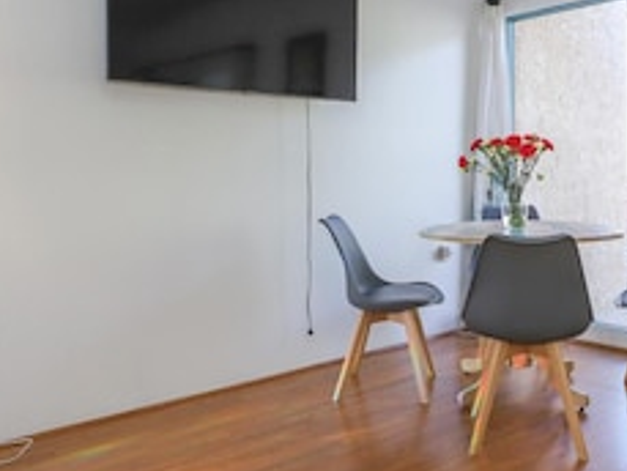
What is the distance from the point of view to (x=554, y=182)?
12.9 ft

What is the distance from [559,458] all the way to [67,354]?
1.95m

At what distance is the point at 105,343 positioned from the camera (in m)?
2.95

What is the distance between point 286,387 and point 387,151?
140 centimetres

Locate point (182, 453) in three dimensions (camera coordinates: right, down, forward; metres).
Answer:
(-0.44, 0.79, 2.62)

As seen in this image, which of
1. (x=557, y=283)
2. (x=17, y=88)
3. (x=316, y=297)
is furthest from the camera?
(x=316, y=297)

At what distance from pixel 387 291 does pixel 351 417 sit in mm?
573

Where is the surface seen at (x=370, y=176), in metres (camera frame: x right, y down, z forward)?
(0.36, -0.35, 3.70)

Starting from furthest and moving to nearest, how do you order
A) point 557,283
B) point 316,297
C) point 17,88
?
1. point 316,297
2. point 17,88
3. point 557,283

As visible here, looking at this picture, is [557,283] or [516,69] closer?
[557,283]

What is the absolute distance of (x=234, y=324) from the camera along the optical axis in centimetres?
329

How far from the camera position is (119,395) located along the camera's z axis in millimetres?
3003

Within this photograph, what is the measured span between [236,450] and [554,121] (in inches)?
105

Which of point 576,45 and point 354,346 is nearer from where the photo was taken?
point 354,346

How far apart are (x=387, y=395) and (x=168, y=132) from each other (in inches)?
61.0

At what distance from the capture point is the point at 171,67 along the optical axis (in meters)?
2.91

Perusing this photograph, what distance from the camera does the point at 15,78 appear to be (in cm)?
269

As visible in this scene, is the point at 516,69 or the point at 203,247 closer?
the point at 203,247

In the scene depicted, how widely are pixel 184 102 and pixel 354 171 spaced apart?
101cm

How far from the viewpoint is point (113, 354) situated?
9.76 feet

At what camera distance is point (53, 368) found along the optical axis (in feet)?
9.35

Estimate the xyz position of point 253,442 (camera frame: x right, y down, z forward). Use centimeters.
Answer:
(-19, 78, 267)

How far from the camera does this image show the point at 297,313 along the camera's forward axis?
3492 millimetres
